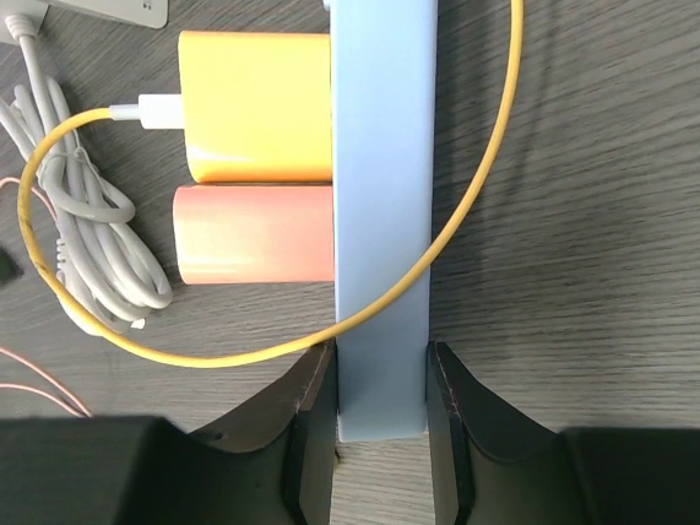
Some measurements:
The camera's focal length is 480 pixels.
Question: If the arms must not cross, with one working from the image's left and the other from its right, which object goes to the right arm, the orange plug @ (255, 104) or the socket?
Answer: the socket

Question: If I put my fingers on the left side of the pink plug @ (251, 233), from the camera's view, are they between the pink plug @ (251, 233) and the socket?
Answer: no

